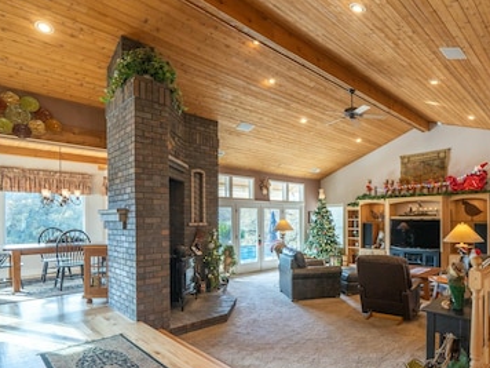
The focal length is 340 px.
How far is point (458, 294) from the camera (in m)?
2.91
